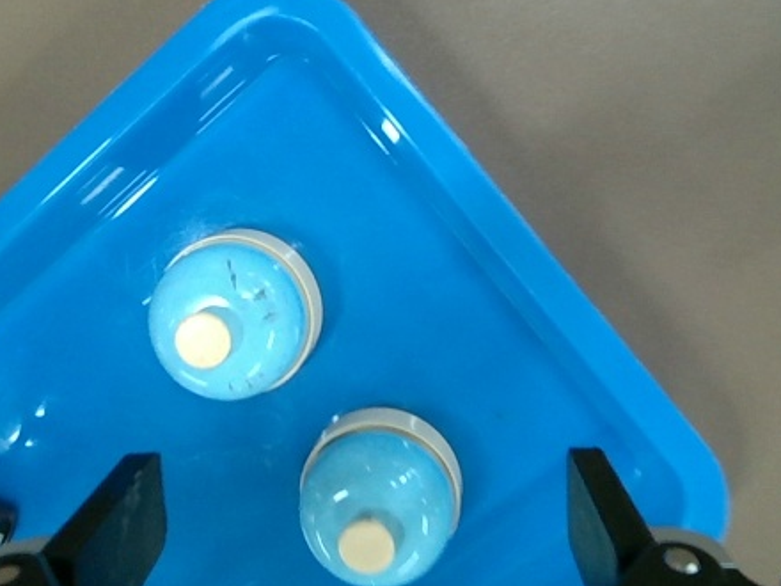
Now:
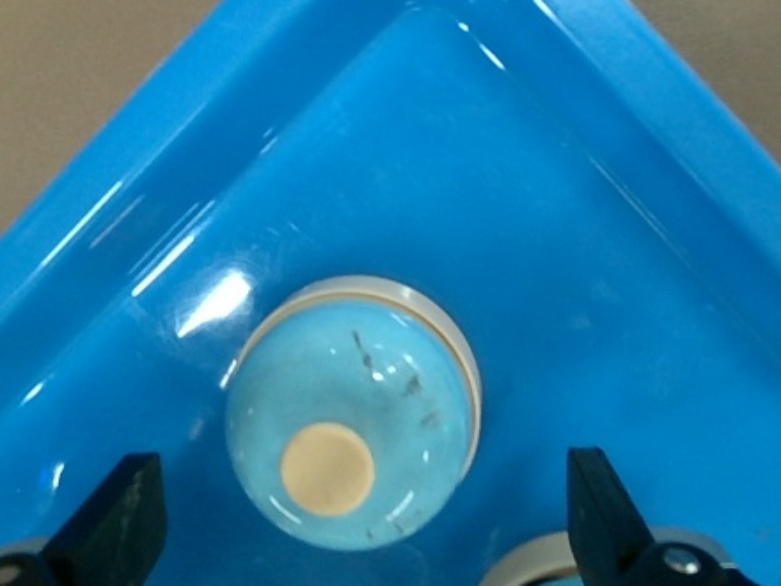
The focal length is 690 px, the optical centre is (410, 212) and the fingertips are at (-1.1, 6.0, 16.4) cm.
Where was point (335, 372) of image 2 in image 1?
[212, 285]
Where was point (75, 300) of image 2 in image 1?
[61, 229]
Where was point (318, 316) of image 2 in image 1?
[207, 251]
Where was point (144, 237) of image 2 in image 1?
[110, 190]
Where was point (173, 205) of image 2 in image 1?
[127, 171]
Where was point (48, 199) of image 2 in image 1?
[47, 163]
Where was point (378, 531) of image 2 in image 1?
[236, 385]
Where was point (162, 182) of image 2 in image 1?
[122, 156]
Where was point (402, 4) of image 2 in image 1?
[276, 55]
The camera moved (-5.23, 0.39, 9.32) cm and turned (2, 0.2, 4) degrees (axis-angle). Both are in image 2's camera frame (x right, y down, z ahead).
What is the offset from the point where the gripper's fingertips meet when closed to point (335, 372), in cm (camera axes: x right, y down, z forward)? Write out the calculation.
Same point in image 1: (212, 285)
Lens distortion: small
Corrected for the turn = (212, 285) rotated by (-2, -0.2, -4) degrees = (215, 323)
Disparity in x = 215 - 335 = -120 px
Pixels from centre = 215 - 410 = -195 px
Depth = (focal length * move right - pixels from centre * move ahead) / disparity = (690 * (-5.23) - (-195) * 9.32) / (-120) = (-3608.7 - (-1817.4)) / (-120) = -1791.3 / (-120) = 14.9 cm
Right of the camera = (x - centre x) * depth / focal length = (335 - 410) * 14.9 / 690 = -1.6 cm
Down from the camera = (y - centre y) * depth / focal length = (372 - 212) * 14.9 / 690 = 3.5 cm
From the fingertips = (right, down, depth) - fingertips = (-1.6, 3.5, 14.9) - (-1.1, 6.0, 16.4) = (-0.5, -2.5, -1.5) cm
Would the fingertips close on that exact spot? no
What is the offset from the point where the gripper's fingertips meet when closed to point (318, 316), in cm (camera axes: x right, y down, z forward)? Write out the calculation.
Same point in image 1: (207, 251)
Lens distortion: small
Corrected for the turn = (207, 251) rotated by (-2, -0.2, -4) degrees = (208, 289)
Disparity in x = 208 - 318 = -110 px
Pixels from centre = 208 - 410 = -202 px
Depth = (focal length * move right - pixels from centre * move ahead) / disparity = (690 * (-5.23) - (-202) * 9.32) / (-110) = (-3608.7 - (-1882.64)) / (-110) = -1726.06 / (-110) = 15.7 cm
Right of the camera = (x - centre x) * depth / focal length = (318 - 410) * 15.7 / 690 = -2.1 cm
Down from the camera = (y - centre y) * depth / focal length = (316 - 212) * 15.7 / 690 = 2.4 cm
From the fingertips = (right, down, depth) - fingertips = (-2.1, 2.4, 15.7) - (-1.1, 6.0, 16.4) = (-1.0, -3.6, -0.7) cm
Would the fingertips close on that exact spot? no
